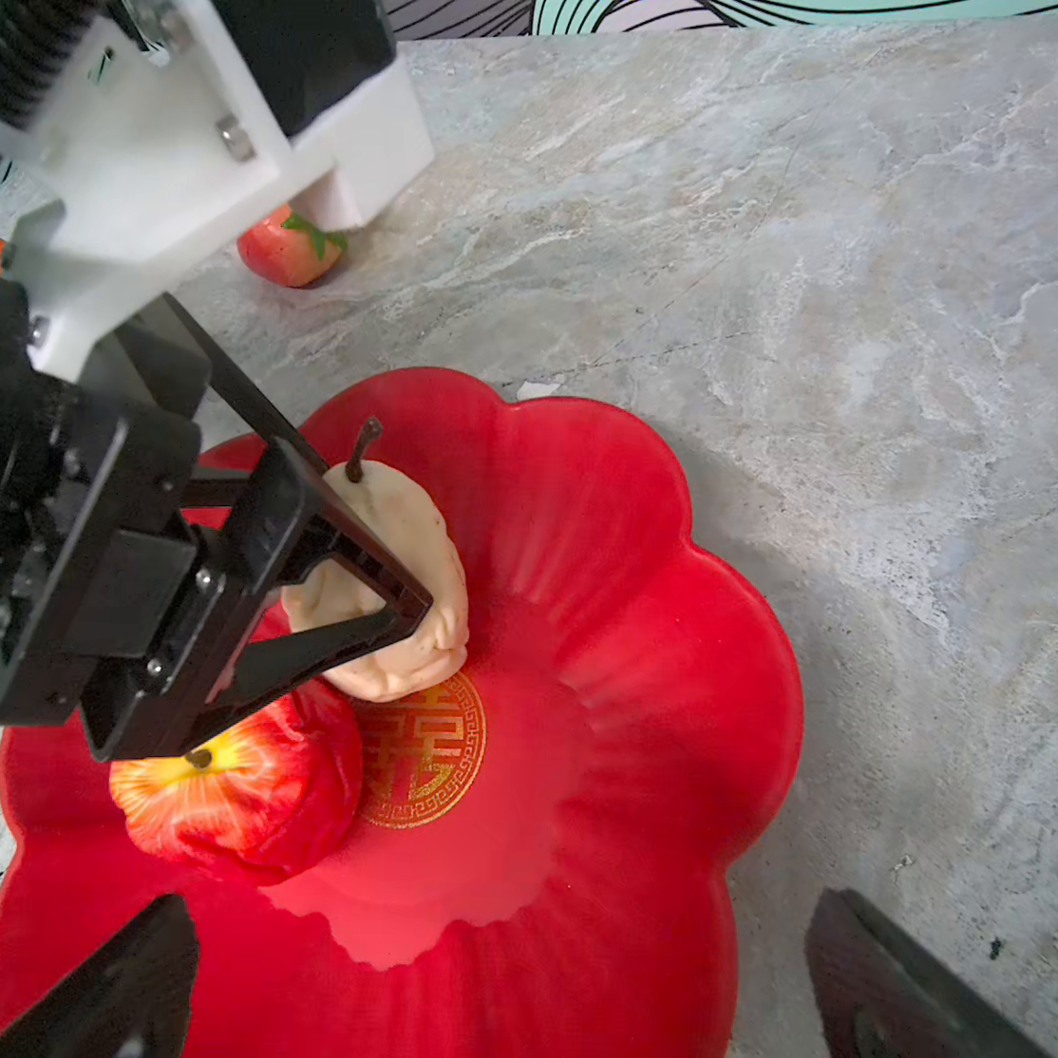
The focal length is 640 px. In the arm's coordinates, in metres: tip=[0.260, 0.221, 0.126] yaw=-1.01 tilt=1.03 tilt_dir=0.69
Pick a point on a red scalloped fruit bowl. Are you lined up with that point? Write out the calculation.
Red scalloped fruit bowl: at (489, 975)
Going straight down, the gripper lands at: (567, 958)
Error right in the picture: about -0.024 m
Error up in the picture: about -0.004 m
Picture right, in the arm's axes = (cos(yaw), sin(yaw)) = (cos(-1.01), sin(-1.01)) = (0.532, -0.847)
Picture up, in the arm's axes = (-sin(yaw), cos(yaw)) = (0.847, 0.532)
Move = error right * picture right + error up * picture up = -0.024 * (0.532, -0.847) + (-0.004) * (0.847, 0.532) = (-0.016, 0.018) m
New position = tip + move = (0.260, 0.221) + (-0.016, 0.018) = (0.244, 0.239) m
Distance to move = sqrt((-0.016)^2 + 0.018^2) = 0.024 m
Lined up (within 0.02 m)? 0.024 >= 0.02, so no
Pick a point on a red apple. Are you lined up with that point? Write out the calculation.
Red apple: at (242, 809)
Going straight down, the gripper lands at: (567, 958)
Error right in the picture: about -0.086 m
Error up in the picture: about 0.032 m
Picture right, in the arm's axes = (cos(yaw), sin(yaw)) = (cos(-1.01), sin(-1.01)) = (0.532, -0.847)
Picture up, in the arm's axes = (-sin(yaw), cos(yaw)) = (0.847, 0.532)
Move = error right * picture right + error up * picture up = -0.086 * (0.532, -0.847) + 0.032 * (0.847, 0.532) = (-0.019, 0.090) m
New position = tip + move = (0.260, 0.221) + (-0.019, 0.090) = (0.241, 0.311) m
Distance to move = sqrt((-0.019)^2 + 0.090^2) = 0.092 m
Lined up (within 0.02 m)? 0.092 >= 0.02, so no
